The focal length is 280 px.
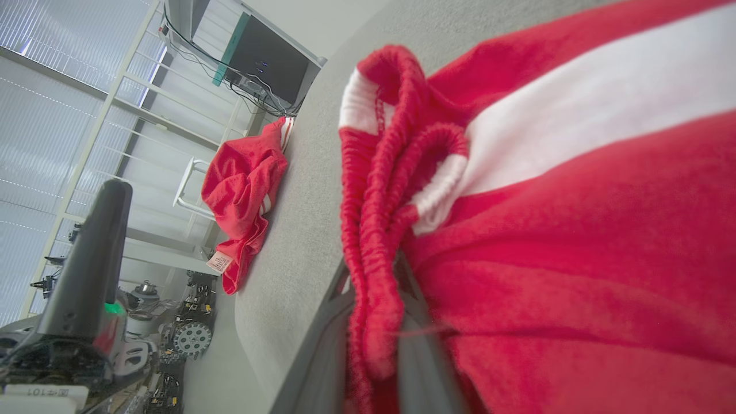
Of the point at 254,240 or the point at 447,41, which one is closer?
the point at 447,41

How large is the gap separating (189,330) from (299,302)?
2.501m

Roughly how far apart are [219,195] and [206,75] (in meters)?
2.991

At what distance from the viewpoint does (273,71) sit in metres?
1.977

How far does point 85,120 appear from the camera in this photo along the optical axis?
2.276 metres

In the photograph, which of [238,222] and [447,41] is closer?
[447,41]

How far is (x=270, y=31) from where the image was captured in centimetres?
193.0

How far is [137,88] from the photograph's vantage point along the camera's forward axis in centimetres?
242.2

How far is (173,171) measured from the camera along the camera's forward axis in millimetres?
2674

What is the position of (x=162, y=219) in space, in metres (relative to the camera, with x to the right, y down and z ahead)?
(-1.940, -0.100, 2.658)

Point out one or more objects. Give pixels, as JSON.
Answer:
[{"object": "garment", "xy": [575, 259]}]

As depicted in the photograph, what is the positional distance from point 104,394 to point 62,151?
3.227 m

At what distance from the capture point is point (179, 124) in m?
2.640

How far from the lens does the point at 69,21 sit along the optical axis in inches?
82.47

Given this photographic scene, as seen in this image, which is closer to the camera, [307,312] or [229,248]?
[307,312]

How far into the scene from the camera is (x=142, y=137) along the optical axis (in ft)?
8.241

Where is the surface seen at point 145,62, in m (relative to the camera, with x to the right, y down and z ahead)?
(-1.950, -1.480, 2.419)

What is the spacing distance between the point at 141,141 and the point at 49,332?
316.4 cm
